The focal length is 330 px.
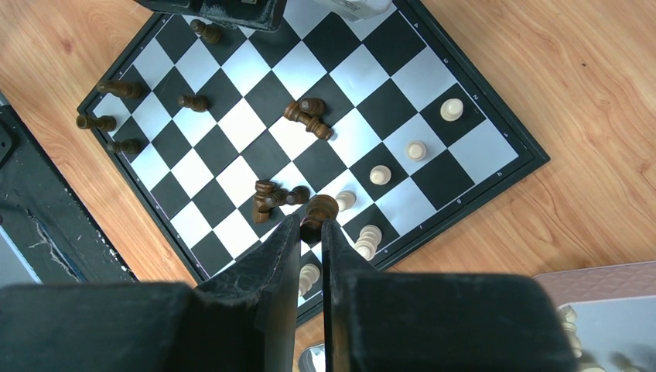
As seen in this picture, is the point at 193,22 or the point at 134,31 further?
the point at 134,31

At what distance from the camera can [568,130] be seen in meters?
0.25

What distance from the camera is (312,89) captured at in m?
0.28

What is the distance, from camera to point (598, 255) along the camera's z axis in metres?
0.25

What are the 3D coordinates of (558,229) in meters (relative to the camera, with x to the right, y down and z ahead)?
(0.184, 0.035, 0.260)

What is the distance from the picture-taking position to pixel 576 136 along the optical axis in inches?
9.81

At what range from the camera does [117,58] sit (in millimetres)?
328

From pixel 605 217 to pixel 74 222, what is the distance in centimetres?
53.7

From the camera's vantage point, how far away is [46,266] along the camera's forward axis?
0.41 metres

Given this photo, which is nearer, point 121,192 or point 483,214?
point 483,214

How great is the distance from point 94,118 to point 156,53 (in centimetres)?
8.8

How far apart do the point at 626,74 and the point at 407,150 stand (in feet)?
0.53

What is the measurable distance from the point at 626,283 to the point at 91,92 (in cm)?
49.0

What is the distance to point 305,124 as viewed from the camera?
274 mm

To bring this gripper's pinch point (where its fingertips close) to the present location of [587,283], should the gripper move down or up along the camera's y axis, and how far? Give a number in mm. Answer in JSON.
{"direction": "down", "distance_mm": 53}

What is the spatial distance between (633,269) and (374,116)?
22.0cm

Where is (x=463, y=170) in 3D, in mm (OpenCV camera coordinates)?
(107, -10, 255)

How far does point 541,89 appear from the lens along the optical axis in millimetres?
252

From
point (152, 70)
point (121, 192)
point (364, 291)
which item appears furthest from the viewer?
point (121, 192)

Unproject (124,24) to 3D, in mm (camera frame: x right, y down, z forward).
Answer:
(-211, -168, 347)

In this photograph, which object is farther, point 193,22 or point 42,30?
point 42,30

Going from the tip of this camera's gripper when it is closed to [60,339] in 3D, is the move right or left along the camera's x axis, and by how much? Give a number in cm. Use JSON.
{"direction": "left", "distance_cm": 1.9}

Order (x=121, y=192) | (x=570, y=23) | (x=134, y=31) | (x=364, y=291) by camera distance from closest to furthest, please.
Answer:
(x=364, y=291) < (x=570, y=23) < (x=134, y=31) < (x=121, y=192)

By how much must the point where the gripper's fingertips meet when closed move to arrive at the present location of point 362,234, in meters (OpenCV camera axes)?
(0.037, 0.023, 0.121)

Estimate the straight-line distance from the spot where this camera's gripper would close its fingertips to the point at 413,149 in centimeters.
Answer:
13.7

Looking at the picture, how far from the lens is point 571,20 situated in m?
0.24

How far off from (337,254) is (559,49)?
257 mm
